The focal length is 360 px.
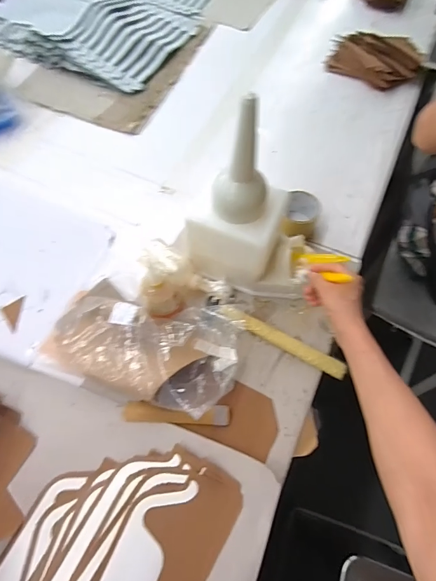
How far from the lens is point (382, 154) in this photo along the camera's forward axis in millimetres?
870

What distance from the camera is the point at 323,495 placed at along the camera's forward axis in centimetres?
87.0

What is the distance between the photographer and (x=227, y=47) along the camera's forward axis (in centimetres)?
109.3

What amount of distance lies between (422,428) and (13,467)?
1.902 ft

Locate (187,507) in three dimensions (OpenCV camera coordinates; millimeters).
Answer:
(-45, 315, 521)

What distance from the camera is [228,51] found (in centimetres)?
108.3

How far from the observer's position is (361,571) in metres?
0.739

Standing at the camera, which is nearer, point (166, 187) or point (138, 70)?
point (166, 187)

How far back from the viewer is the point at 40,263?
0.716 metres

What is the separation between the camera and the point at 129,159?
0.852 metres

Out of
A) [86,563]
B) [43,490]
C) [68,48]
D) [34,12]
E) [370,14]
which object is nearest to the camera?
[86,563]

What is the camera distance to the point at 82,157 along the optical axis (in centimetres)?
84.6

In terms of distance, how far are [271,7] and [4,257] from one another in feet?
3.900

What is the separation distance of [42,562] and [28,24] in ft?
4.329

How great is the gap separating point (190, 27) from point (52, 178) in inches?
27.70

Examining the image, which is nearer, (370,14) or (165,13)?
(165,13)

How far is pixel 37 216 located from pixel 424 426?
2.502 ft

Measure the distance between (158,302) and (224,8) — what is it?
3.643 ft

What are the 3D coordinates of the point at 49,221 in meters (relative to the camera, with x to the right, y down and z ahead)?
(-0.352, -0.144, 0.749)

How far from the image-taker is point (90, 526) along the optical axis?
514 millimetres

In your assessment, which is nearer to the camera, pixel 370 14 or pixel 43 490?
pixel 43 490

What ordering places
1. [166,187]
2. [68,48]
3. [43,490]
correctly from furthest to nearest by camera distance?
[68,48] > [166,187] > [43,490]

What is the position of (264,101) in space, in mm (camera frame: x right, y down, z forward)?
(130, -526, 999)
